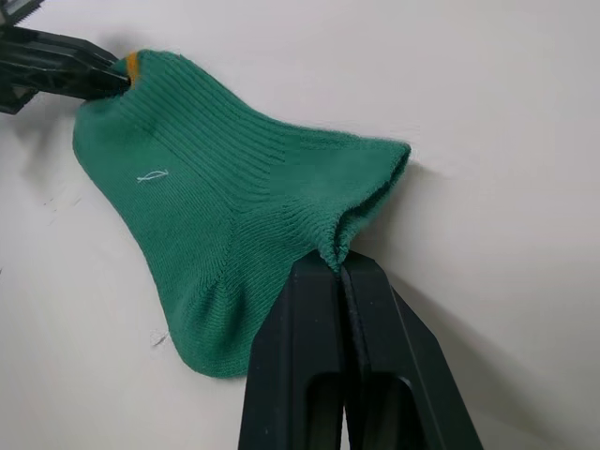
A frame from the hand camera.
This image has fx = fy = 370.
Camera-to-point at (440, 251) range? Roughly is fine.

10 centimeters

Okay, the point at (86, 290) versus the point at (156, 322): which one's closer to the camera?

the point at (156, 322)

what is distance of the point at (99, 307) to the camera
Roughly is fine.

14 centimeters

